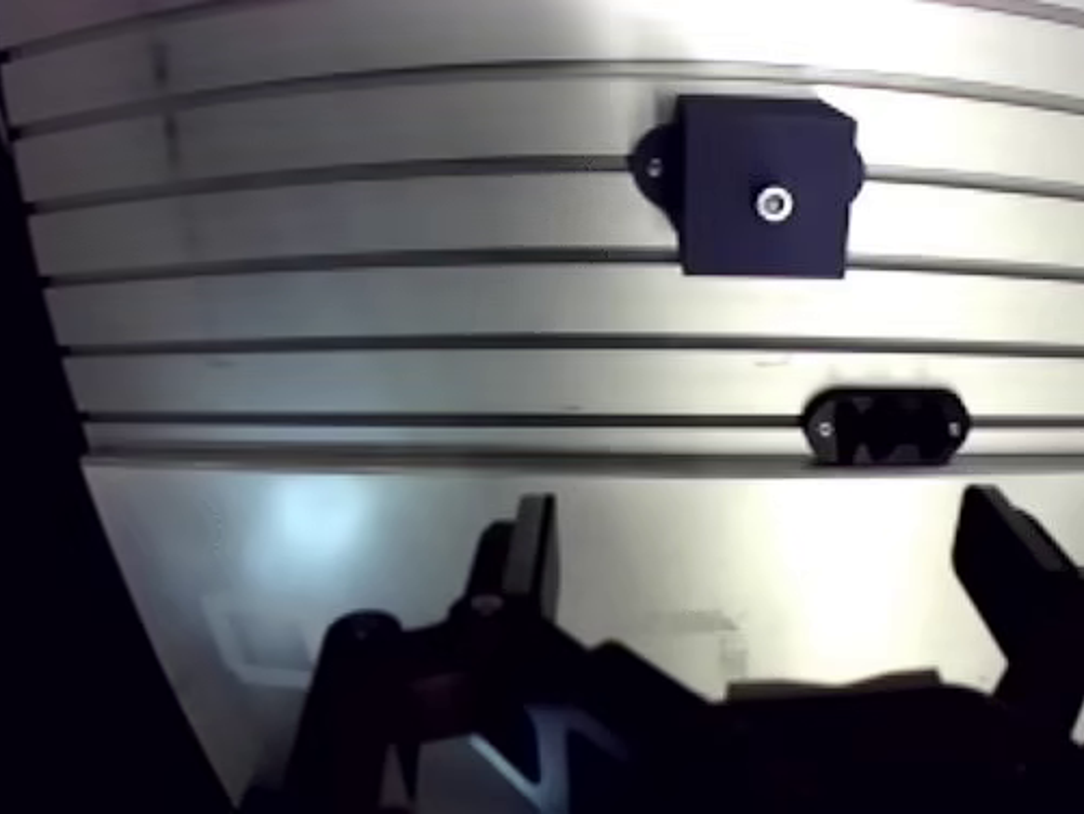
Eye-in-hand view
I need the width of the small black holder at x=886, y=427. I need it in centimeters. 4.5 cm
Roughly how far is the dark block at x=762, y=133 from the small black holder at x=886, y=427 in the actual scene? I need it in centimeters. 20.5 cm
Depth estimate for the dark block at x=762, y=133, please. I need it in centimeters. 33.4 cm
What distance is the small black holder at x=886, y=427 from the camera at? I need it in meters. 0.464 m
